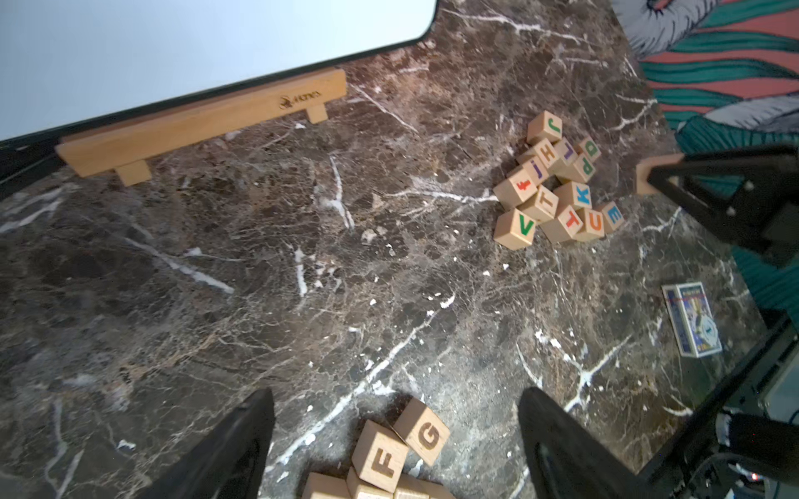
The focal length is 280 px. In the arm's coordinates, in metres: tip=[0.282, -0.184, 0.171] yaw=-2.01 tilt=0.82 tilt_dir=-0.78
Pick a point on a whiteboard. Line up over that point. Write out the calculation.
Whiteboard: at (93, 58)
Where the gripper would land: (330, 359)
Error right in the image ≈ -0.154 m
Error up in the image ≈ 0.161 m
Image right, in the arm's axes = (cos(yaw), sin(yaw)) = (cos(-2.01), sin(-2.01)) = (-0.425, -0.905)
Image up, in the arm's axes = (-sin(yaw), cos(yaw)) = (0.905, -0.425)
Move = error right × image right + error up × image up = -0.154 × (-0.425, -0.905) + 0.161 × (0.905, -0.425) = (0.211, 0.071) m
Target = tip + move = (0.282, -0.184) + (0.211, 0.071) = (0.493, -0.113) m
Length of the move = √(0.211² + 0.071²) = 0.223 m
Lined up to begin with (within 0.02 m)? 0.223 ≥ 0.02, so no
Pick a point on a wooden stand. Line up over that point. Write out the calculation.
Wooden stand: at (117, 146)
Where the gripper would land: (330, 359)
Error right in the image ≈ -0.146 m
Error up in the image ≈ 0.125 m
Image right, in the arm's axes = (cos(yaw), sin(yaw)) = (cos(-2.01), sin(-2.01)) = (-0.425, -0.905)
Image up, in the arm's axes = (-sin(yaw), cos(yaw)) = (0.905, -0.425)
Move = error right × image right + error up × image up = -0.146 × (-0.425, -0.905) + 0.125 × (0.905, -0.425) = (0.175, 0.079) m
Target = tip + move = (0.282, -0.184) + (0.175, 0.079) = (0.457, -0.105) m
Length of the move = √(0.175² + 0.079²) = 0.192 m
Lined up to begin with (within 0.02 m)? 0.192 ≥ 0.02, so no
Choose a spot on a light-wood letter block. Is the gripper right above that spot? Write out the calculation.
Light-wood letter block: at (381, 451)
Where the gripper would land: (330, 359)
Error right in the image ≈ 0.037 m
Error up in the image ≈ -0.059 m
Image right, in the arm's axes = (cos(yaw), sin(yaw)) = (cos(-2.01), sin(-2.01)) = (-0.425, -0.905)
Image up, in the arm's axes = (-sin(yaw), cos(yaw)) = (0.905, -0.425)
Move = error right × image right + error up × image up = 0.037 × (-0.425, -0.905) + (-0.059) × (0.905, -0.425) = (-0.069, -0.008) m
Target = tip + move = (0.282, -0.184) + (-0.069, -0.008) = (0.213, -0.192) m
Length of the move = √((-0.069)² + (-0.008)²) = 0.069 m
Lined up (within 0.02 m)? 0.069 ≥ 0.02, so no
